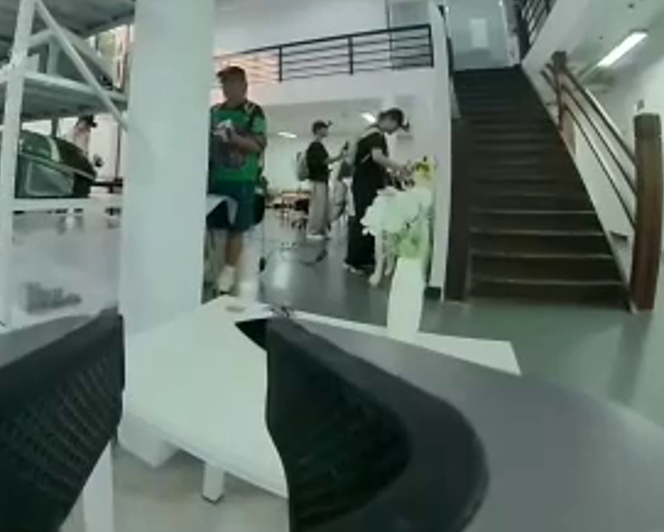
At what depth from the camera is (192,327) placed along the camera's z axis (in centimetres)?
92.1

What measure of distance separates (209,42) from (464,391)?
4.887 ft

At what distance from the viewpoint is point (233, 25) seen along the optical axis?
20.522 feet

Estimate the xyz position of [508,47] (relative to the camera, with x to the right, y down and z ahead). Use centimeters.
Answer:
(305.6, -317.1, 538.5)

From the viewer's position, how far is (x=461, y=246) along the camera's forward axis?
2.87 m

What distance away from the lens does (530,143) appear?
397.7 cm

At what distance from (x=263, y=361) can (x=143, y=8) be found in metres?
1.27

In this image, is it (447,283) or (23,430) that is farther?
(447,283)

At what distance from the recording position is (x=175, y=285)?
51.53 inches

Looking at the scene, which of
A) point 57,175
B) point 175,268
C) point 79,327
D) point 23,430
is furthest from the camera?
point 175,268

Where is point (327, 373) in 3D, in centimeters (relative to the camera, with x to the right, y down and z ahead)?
(-0.1, 2.6, 9.5)

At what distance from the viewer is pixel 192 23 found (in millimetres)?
1095

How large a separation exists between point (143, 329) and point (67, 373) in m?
1.34

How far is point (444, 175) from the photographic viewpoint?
2795 mm

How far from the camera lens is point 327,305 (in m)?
2.75

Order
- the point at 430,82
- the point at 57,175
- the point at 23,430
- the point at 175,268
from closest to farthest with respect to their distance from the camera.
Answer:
the point at 23,430 → the point at 57,175 → the point at 175,268 → the point at 430,82

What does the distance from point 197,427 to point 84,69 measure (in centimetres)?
114.0

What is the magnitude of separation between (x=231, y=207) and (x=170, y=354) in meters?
1.75

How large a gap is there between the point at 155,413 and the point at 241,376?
0.19 m

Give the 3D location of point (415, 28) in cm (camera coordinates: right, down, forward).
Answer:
(163.5, -375.8, 554.3)

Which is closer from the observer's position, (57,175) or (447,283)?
(57,175)

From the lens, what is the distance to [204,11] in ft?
3.72

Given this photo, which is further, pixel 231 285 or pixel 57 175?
pixel 231 285
